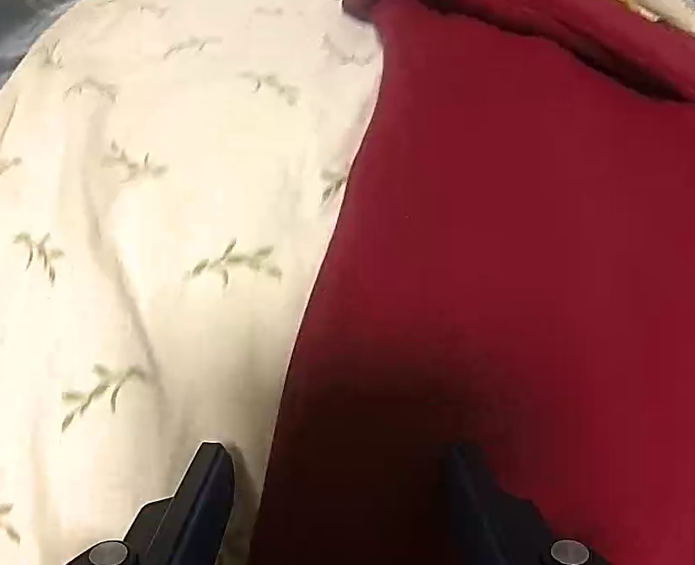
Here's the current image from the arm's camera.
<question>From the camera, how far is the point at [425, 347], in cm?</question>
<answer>13.9</answer>
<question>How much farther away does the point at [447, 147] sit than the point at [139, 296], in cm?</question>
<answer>3.6</answer>
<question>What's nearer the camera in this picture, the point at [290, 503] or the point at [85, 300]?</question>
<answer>point at [290, 503]</answer>
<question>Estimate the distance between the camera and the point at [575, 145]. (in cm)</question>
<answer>19.2</answer>
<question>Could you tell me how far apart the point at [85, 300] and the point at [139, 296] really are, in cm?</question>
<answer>1.7</answer>
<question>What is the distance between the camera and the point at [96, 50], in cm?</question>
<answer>21.5</answer>
